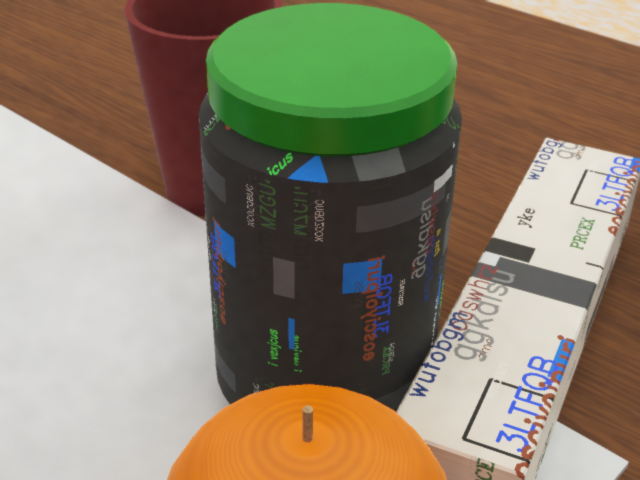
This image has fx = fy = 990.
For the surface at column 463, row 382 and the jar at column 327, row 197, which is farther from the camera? the surface at column 463, row 382
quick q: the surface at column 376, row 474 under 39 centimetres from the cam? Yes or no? yes
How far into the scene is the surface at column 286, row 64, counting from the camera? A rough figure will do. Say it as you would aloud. twenty-eight centimetres
